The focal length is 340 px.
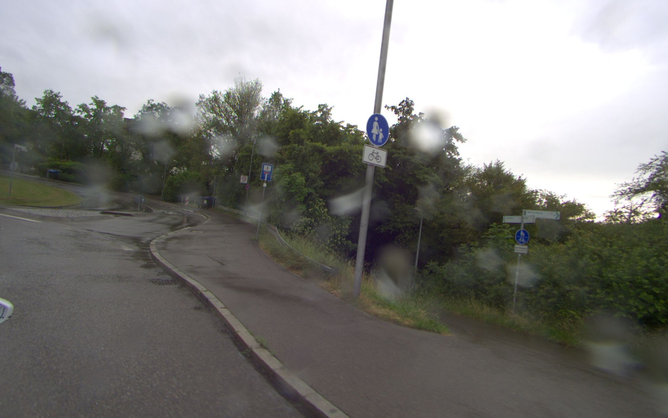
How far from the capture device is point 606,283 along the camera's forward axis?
8.09 meters

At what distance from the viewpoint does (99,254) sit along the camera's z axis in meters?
8.26

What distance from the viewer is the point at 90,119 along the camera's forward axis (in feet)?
218

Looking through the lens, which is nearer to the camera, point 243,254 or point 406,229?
point 243,254

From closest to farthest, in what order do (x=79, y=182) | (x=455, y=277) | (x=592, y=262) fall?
(x=592, y=262) → (x=455, y=277) → (x=79, y=182)

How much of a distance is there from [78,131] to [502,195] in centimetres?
7456

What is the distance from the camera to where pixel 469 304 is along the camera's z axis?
11822mm

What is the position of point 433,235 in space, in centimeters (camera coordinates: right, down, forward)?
(481, 83, 1689)

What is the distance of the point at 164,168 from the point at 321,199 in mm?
46286

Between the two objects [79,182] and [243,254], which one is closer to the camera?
[243,254]

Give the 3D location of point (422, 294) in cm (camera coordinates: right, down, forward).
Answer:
(350, 292, 1374)

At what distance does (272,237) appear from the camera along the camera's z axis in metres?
11.2

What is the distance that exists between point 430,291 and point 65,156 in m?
78.9

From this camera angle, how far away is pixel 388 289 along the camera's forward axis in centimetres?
1624

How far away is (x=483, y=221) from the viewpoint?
1530 cm

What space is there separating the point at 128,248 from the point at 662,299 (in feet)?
42.6

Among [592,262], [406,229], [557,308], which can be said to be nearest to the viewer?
[557,308]

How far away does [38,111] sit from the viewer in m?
61.7

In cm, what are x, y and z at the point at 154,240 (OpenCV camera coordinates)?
(-591, 69, 1122)

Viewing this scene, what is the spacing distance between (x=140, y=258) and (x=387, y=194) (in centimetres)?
1396

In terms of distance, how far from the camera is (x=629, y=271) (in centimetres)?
789

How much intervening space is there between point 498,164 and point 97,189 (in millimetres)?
54852
